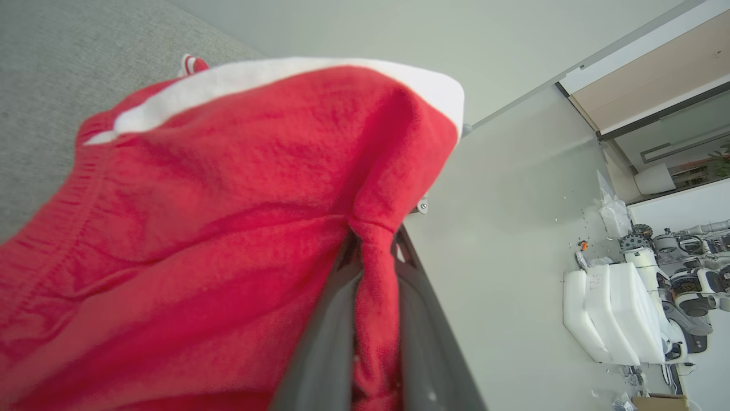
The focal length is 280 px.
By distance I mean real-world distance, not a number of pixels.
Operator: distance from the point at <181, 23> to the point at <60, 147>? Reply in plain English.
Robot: Best guess: 12.8 centimeters.
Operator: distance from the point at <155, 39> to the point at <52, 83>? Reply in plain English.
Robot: Best guess: 6.9 centimeters.
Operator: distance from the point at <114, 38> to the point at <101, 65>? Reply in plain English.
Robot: Best guess: 2.4 centimeters.
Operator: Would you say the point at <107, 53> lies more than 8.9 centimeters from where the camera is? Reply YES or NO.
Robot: YES.
